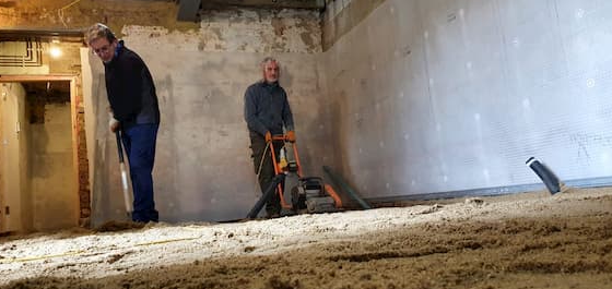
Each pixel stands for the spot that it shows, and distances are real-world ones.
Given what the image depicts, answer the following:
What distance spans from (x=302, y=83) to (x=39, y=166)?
5.00 m

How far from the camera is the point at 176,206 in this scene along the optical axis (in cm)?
500

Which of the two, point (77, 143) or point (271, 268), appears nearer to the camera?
point (271, 268)

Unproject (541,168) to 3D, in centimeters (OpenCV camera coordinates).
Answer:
(139, 14, 277)

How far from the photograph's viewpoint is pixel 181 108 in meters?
5.18

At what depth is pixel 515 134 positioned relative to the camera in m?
3.05

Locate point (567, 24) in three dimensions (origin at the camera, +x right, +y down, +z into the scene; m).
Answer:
(1.47, -0.67, 2.63)

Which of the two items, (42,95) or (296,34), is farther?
(42,95)

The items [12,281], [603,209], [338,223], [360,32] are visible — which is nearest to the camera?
[12,281]

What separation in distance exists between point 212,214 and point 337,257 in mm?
4010

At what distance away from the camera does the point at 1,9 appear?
4.75m

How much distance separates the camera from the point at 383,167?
4583 millimetres

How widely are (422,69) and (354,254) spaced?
2.93 m

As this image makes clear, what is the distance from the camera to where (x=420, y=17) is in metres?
3.91

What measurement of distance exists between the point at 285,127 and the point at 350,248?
11.0ft

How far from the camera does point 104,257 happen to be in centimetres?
171

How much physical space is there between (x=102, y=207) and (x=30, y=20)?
2.10 metres

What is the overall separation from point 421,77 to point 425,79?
0.21ft

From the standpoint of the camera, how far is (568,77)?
8.68ft

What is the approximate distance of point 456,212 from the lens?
233cm

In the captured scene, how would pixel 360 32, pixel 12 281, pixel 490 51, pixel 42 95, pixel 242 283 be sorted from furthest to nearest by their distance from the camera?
pixel 42 95 > pixel 360 32 > pixel 490 51 > pixel 12 281 > pixel 242 283

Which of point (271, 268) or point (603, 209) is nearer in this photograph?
point (271, 268)

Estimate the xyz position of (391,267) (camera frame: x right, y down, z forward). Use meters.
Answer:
(0.20, 0.29, 1.10)
